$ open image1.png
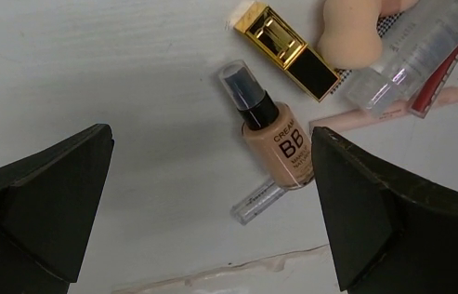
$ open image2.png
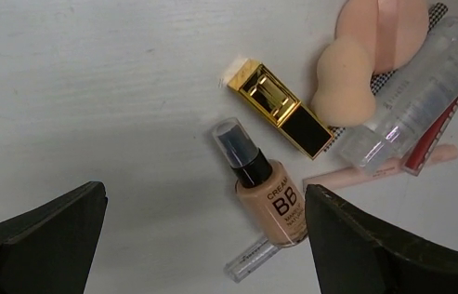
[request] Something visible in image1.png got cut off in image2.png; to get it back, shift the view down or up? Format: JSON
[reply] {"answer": "down"}
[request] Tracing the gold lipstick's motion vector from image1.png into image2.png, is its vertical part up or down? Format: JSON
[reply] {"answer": "down"}
